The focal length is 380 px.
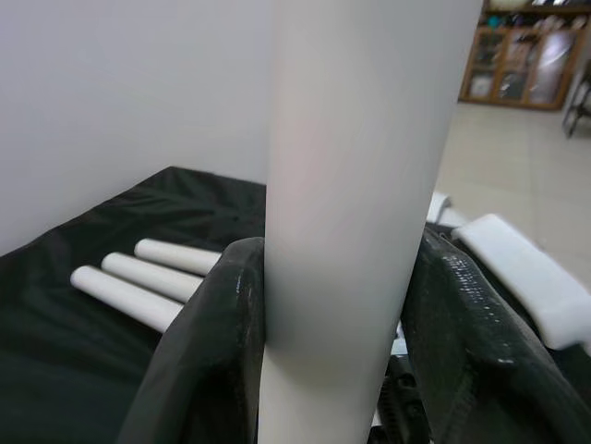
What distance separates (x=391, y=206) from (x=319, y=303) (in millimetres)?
24

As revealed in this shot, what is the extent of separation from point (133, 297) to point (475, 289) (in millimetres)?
401

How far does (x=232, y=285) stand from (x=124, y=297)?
38.5 centimetres

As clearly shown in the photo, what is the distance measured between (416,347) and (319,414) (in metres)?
0.030

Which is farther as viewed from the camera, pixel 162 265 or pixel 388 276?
pixel 162 265

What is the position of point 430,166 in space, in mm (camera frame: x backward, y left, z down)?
(-68, -24, -10)

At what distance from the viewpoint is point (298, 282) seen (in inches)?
2.91

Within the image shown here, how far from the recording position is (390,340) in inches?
3.33

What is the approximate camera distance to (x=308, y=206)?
68 mm

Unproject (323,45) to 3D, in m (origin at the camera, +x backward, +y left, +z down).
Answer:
(-0.061, -0.004, -0.029)

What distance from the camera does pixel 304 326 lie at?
77mm

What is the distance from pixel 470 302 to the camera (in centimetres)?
6.2

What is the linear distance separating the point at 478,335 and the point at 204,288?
0.047 m

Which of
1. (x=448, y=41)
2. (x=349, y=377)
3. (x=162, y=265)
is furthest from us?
(x=162, y=265)

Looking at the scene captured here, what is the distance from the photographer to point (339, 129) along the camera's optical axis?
0.207 ft

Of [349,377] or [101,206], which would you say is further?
[101,206]

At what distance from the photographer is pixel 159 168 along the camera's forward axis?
0.641m

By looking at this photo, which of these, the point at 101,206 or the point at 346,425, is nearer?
the point at 346,425

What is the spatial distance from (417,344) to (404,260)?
0.061ft

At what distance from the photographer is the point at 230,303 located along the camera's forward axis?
64 mm

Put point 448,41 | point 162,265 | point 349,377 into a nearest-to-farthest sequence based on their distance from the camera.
point 448,41 < point 349,377 < point 162,265

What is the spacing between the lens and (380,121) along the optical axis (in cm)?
6.2

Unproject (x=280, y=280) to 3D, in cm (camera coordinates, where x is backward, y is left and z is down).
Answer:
(-7.7, 0.4, 1.2)
